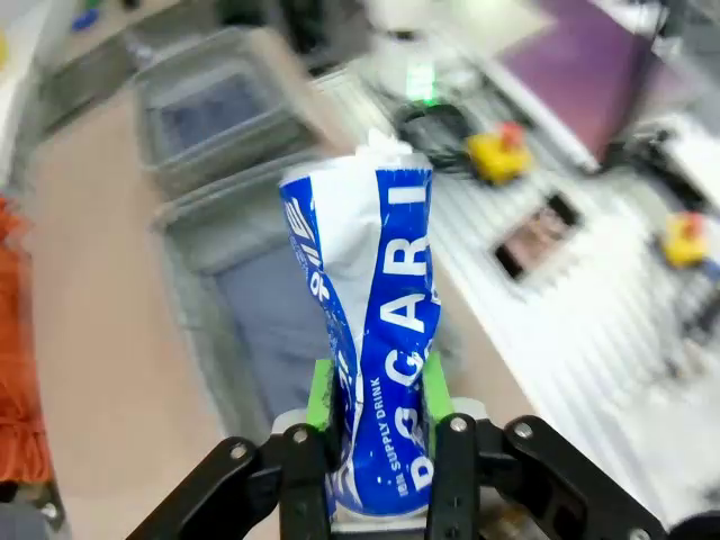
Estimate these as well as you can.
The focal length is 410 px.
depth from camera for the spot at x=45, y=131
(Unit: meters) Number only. 2.074
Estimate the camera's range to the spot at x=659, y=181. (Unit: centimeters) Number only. 64.3
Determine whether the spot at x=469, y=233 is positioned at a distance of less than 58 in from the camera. yes
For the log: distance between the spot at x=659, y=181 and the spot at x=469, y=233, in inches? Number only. 17.2
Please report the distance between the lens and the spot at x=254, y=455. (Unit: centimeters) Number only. 10.0
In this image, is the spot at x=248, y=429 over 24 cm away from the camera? yes
